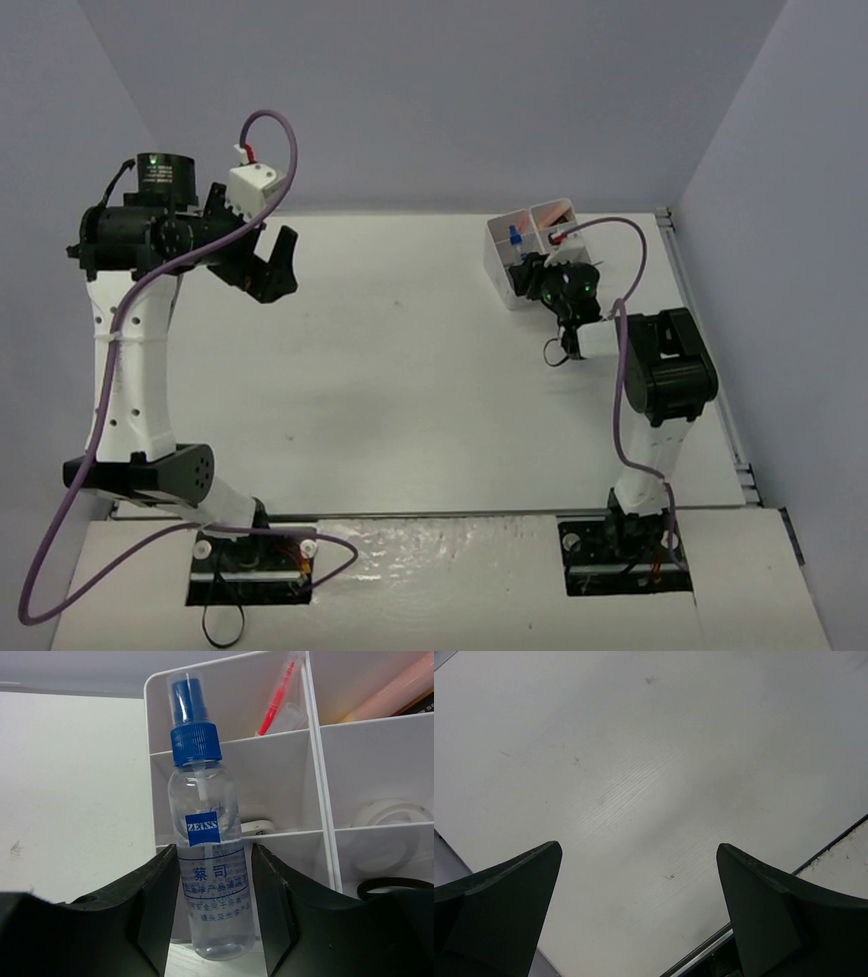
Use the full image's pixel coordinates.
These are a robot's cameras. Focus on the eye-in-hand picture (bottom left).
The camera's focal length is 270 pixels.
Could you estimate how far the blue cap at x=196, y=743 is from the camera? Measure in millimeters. about 118 mm
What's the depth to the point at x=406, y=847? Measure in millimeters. about 151 mm
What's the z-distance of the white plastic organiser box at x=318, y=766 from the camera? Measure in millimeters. about 139 mm
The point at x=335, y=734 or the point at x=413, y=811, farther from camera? the point at x=413, y=811
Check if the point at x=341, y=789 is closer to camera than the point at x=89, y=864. yes
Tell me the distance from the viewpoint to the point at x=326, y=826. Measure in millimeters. about 135 mm
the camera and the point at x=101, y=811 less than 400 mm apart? yes
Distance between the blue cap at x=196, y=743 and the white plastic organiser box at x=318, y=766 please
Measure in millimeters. about 67 mm
